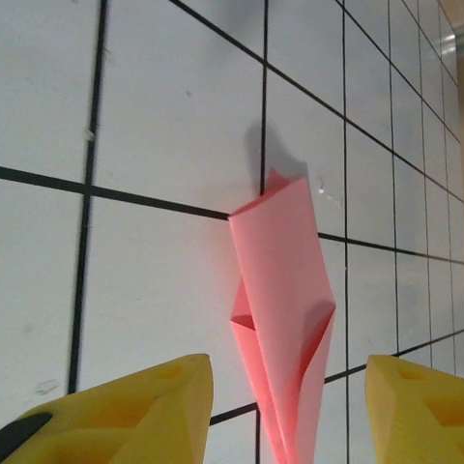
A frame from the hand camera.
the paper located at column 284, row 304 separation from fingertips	5.1 inches
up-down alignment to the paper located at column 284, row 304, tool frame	down 2.5 inches
